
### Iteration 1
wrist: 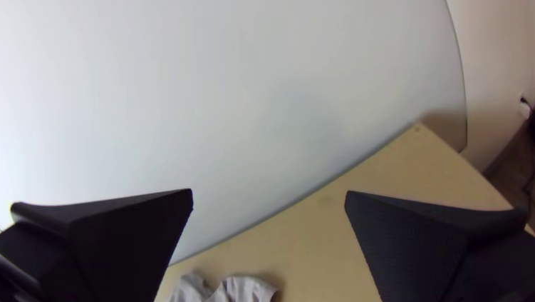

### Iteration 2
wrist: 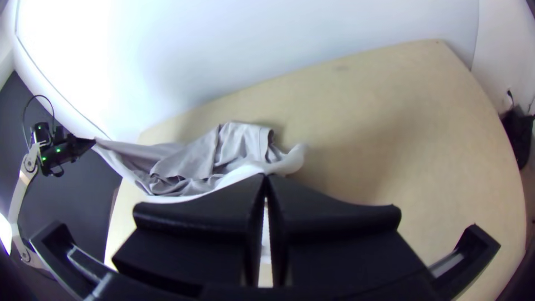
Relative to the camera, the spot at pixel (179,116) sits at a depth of 26.2 inches.
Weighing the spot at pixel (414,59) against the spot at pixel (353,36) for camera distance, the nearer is the spot at pixel (414,59).
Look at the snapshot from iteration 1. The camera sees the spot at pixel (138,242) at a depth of 2.6 inches.
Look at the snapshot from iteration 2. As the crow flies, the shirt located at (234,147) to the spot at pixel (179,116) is 15.1 inches.
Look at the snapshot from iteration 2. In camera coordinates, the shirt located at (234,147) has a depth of 15.6 inches.
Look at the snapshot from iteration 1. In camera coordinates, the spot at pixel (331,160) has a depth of 23.8 inches.
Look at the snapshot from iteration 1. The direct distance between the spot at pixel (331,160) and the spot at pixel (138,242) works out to 22.6 inches.
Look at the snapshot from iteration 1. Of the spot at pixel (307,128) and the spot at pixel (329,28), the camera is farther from the spot at pixel (307,128).
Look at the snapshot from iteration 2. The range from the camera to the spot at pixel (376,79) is 13.5 inches.
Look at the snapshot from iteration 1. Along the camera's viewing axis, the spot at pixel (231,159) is 21.6 inches out.
